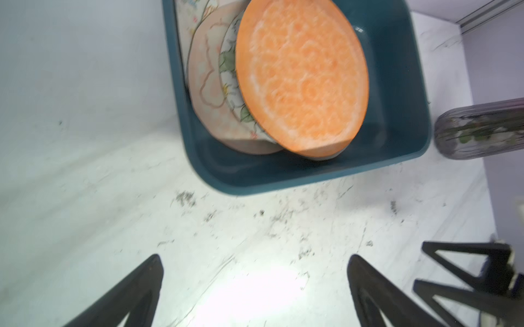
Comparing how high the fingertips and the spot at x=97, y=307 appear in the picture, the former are higher.
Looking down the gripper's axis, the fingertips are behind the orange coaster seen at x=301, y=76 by 19.8 cm.
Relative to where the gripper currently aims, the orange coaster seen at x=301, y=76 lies 5.6 cm right and 7.2 cm up.
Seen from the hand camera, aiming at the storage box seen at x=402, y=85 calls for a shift up.
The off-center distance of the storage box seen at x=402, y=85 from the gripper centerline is 23.7 cm right.
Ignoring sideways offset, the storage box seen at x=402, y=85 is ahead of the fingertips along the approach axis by 26.1 cm.
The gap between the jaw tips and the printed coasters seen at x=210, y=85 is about 19.5 cm.
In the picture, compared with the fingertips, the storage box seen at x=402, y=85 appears higher.
